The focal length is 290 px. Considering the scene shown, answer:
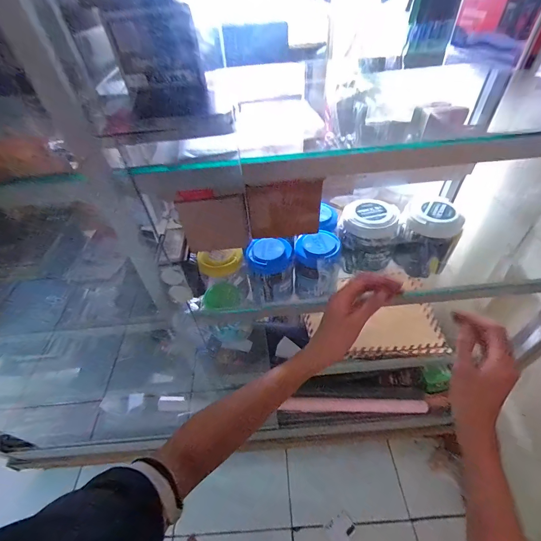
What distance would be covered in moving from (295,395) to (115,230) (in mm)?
561

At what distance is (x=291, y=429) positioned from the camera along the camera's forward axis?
761mm

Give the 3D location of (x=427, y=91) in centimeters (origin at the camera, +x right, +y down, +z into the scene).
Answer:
(54.3, -61.8, 100.6)

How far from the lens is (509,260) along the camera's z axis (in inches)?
23.90

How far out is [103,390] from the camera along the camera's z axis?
2.274ft

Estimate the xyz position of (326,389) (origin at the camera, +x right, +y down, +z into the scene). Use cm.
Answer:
(14.3, 30.7, 75.0)

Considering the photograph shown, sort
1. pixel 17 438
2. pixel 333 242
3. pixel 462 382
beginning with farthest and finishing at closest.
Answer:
pixel 17 438 > pixel 333 242 > pixel 462 382

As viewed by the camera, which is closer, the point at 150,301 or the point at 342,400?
the point at 150,301

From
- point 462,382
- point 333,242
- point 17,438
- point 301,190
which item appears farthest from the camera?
point 17,438

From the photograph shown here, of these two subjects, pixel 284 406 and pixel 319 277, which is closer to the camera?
pixel 319 277

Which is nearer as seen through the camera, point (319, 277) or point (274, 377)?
point (274, 377)

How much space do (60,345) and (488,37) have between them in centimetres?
87.6

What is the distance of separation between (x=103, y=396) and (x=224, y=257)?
1.530 feet

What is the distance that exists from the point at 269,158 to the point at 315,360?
226mm

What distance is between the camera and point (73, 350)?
59.7 cm

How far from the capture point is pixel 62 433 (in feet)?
2.29

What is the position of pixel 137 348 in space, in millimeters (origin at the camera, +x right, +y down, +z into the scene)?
(-322, 189, 704)

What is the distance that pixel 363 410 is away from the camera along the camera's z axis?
2.482 ft

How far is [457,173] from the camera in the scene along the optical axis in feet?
1.99

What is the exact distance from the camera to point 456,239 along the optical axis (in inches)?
24.98

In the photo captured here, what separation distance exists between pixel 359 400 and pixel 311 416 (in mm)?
132

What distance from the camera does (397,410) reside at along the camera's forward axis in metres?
0.75

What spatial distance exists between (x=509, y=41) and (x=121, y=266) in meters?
0.71
